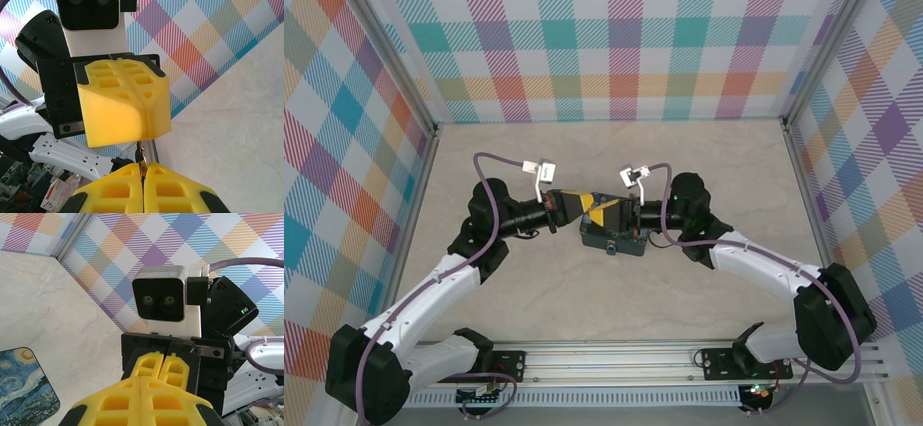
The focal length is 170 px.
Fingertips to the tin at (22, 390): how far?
25.5 centimeters
